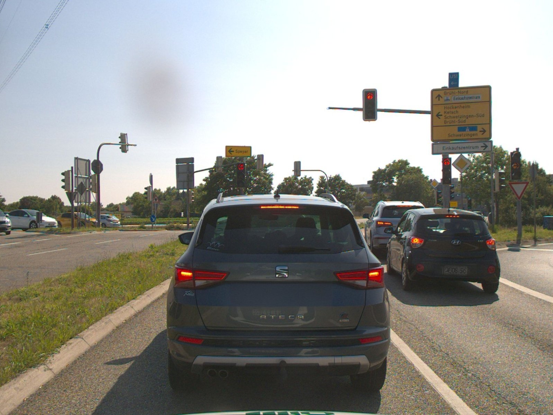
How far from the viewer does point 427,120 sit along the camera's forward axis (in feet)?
82.0

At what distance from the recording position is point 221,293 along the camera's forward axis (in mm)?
3952

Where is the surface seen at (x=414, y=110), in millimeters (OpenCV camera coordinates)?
(6175, -4166, 25214)

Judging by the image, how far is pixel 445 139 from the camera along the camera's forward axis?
24.8 meters

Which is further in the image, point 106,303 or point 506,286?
point 506,286

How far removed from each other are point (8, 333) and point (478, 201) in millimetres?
66948

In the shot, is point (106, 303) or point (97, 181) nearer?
point (106, 303)

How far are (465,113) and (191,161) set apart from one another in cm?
3186

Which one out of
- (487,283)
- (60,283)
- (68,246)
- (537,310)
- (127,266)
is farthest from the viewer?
(68,246)

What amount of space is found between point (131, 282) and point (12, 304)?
7.60 ft

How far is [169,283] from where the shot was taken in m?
10.4

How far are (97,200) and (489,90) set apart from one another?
945 inches

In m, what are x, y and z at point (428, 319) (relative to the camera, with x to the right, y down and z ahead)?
(2.04, 1.44, 7.60)

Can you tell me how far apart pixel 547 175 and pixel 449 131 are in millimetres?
62784

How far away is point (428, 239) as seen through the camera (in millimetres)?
10120

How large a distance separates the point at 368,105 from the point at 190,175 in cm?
2925

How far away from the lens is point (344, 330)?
4.11m

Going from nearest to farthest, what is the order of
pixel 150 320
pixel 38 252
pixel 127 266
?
1. pixel 150 320
2. pixel 127 266
3. pixel 38 252

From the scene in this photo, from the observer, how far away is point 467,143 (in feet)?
80.4

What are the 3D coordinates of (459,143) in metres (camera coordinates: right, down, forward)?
(7.97, -2.68, 24.60)

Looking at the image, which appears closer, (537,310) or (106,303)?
(106,303)

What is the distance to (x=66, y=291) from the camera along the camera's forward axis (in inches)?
319

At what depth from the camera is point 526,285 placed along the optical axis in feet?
36.3
